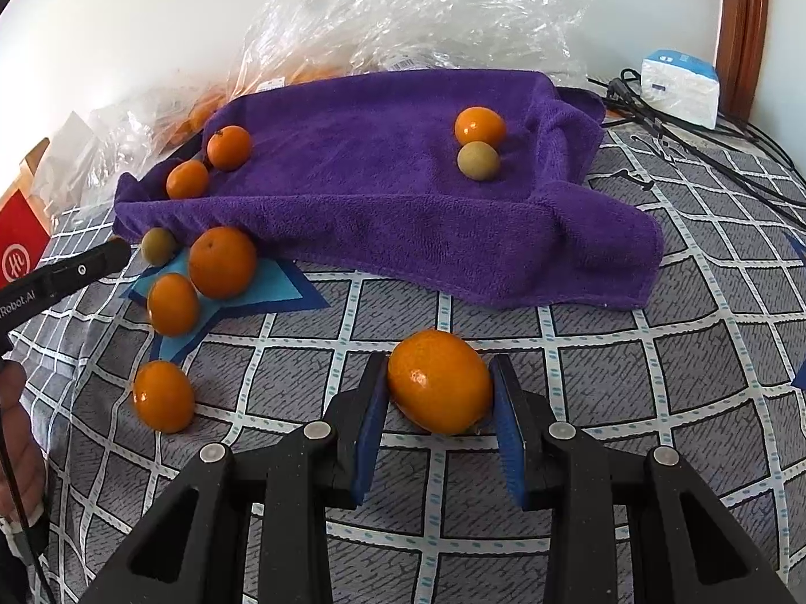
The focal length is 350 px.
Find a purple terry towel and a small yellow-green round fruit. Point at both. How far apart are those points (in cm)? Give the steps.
Purple terry towel: at (351, 177), depth ≈ 22.3 cm
Small yellow-green round fruit: at (478, 159), depth ≈ 19.5 cm
Difference across the image ≈ 8.1 cm
Depth difference = 22.3 − 19.5 = 2.8 cm
Distance = √(difference across the image² + depth difference²) = √(8.1² + 2.8²) = 8.6 cm
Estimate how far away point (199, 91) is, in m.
0.352
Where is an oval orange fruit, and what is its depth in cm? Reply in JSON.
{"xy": [224, 255], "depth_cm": 15.4}
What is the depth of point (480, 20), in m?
0.313
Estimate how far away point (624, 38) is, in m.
0.352
